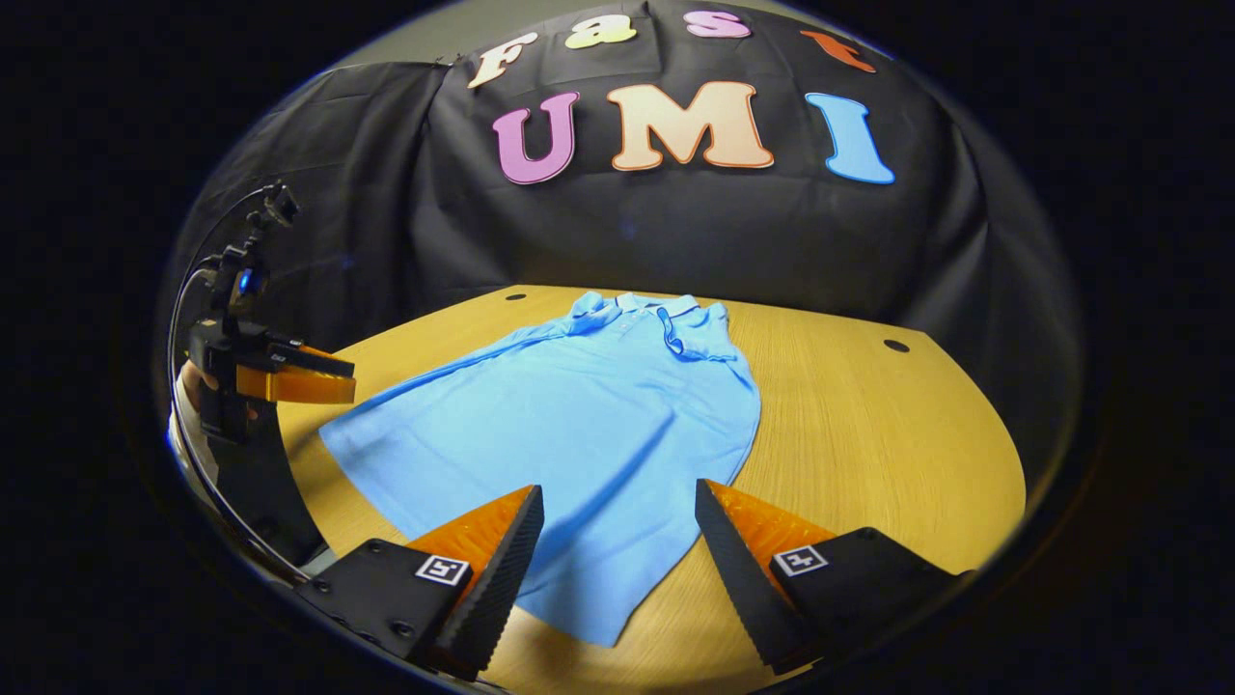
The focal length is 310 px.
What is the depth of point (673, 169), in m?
0.558
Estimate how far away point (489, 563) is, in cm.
7.1
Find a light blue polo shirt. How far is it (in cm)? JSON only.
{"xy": [598, 408], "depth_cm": 30.6}
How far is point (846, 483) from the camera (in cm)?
18.0
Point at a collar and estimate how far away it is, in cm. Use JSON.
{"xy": [632, 302], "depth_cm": 59.2}
